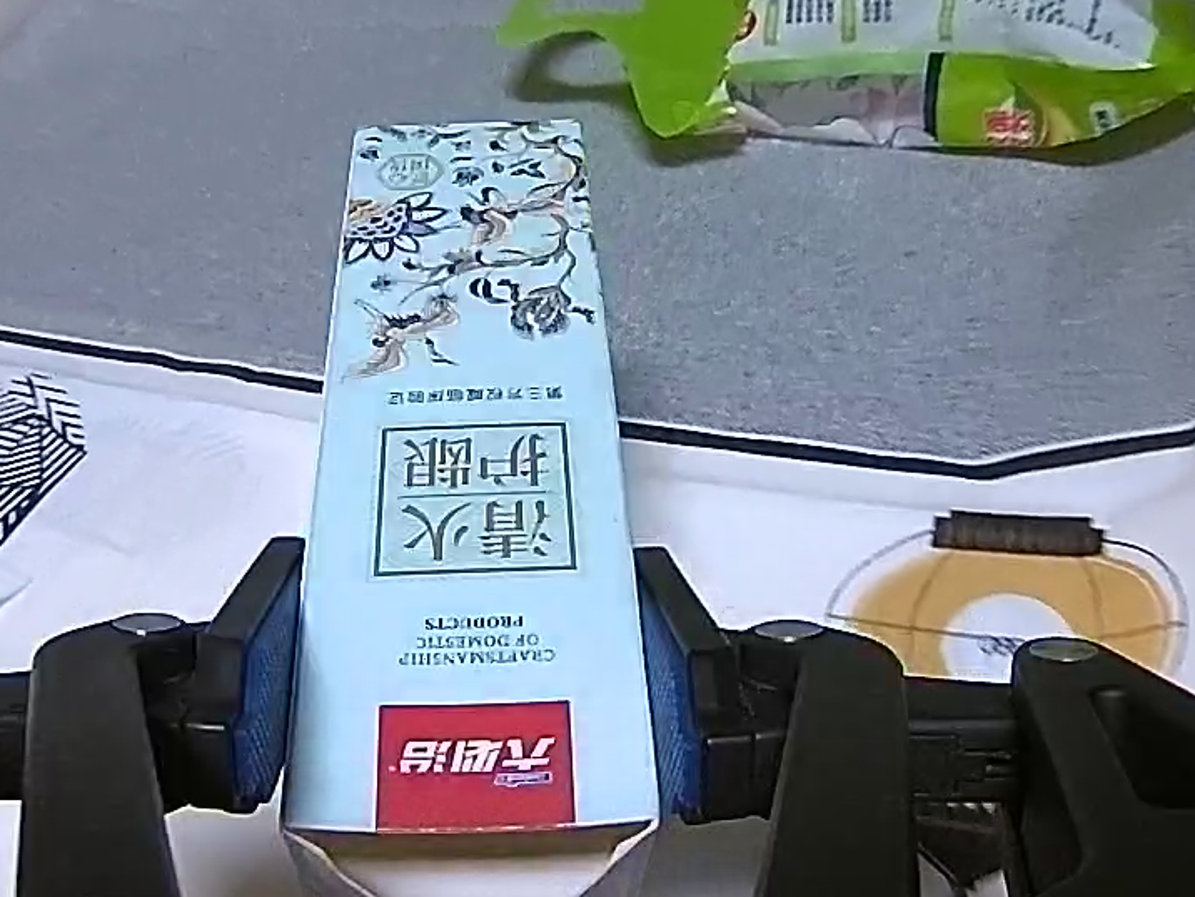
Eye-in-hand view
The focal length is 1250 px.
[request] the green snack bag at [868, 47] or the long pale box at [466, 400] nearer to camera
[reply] long pale box
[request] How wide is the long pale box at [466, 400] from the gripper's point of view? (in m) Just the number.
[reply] 0.035
